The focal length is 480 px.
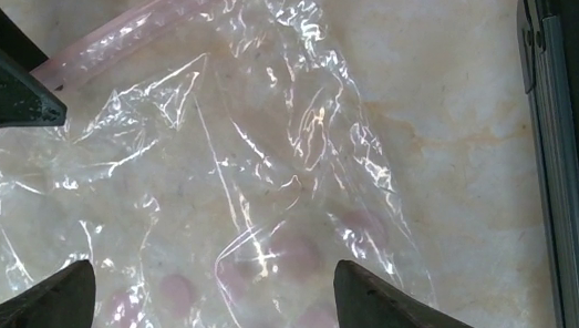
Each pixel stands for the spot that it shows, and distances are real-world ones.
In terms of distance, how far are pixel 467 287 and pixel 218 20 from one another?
190mm

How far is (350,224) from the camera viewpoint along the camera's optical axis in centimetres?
25.1

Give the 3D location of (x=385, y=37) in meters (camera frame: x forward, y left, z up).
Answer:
(0.246, -0.046, 0.061)

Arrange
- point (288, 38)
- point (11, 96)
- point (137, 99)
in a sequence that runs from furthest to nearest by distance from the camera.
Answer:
point (137, 99), point (288, 38), point (11, 96)

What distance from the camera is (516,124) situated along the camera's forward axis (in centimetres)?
23.1

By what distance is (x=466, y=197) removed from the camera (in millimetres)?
236

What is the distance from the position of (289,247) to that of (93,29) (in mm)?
182

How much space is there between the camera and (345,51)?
251 mm

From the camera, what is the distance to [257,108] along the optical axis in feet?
0.869

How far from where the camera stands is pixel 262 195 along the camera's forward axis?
0.867 ft

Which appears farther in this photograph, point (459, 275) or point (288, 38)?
point (288, 38)

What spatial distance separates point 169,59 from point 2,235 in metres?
0.181

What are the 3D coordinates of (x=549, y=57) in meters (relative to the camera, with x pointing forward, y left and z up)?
(0.180, -0.088, 0.036)

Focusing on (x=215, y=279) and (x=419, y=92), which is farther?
(x=215, y=279)

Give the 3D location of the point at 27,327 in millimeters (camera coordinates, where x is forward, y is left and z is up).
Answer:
(87, 52, -32)

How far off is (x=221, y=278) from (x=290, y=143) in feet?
0.286

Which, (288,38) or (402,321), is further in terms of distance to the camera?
(288,38)

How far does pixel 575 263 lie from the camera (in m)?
0.177

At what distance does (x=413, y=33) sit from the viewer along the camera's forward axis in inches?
9.55

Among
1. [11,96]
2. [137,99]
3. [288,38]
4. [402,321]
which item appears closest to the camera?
[402,321]

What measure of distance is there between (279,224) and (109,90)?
13.6 centimetres

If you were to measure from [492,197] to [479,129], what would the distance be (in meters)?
0.032

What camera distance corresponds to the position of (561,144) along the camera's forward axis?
0.585 ft
